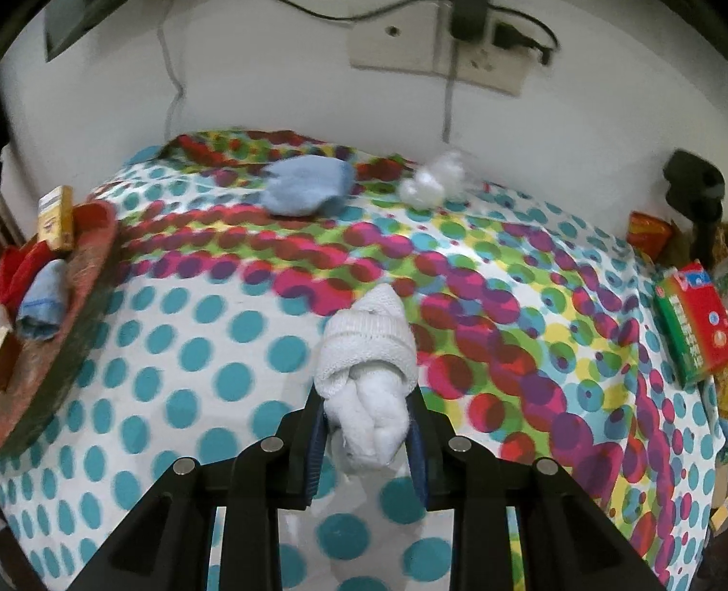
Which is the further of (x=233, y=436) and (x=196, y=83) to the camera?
(x=196, y=83)

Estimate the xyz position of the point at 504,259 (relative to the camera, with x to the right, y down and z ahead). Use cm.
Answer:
(11.2, -2.9, 21.7)

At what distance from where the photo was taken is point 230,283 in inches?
7.65

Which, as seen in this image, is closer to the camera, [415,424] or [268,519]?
[268,519]

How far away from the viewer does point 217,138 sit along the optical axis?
0.315 meters

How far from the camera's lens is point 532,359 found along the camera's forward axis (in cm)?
15.9

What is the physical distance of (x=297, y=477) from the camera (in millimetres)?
65

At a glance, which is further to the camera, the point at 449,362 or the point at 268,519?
the point at 449,362

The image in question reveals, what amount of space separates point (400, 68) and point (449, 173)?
12.7 centimetres

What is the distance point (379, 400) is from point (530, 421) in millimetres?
105

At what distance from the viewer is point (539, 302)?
189mm

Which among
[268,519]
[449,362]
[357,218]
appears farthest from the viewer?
[357,218]

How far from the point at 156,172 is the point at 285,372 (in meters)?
0.335

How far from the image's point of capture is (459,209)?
25.7 cm

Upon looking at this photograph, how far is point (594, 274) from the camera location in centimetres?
21.2

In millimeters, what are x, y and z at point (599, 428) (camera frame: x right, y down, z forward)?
(145, 79, 124)

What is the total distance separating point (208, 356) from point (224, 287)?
0.054 m

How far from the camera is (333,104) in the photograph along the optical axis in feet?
0.895

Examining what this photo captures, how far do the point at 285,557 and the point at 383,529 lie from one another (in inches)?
1.88

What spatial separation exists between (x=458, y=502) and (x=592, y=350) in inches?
6.86

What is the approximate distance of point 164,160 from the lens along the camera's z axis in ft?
1.012

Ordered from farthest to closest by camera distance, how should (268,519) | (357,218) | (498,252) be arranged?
1. (357,218)
2. (498,252)
3. (268,519)

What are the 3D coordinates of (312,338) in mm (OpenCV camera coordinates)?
(-30, 25, 168)
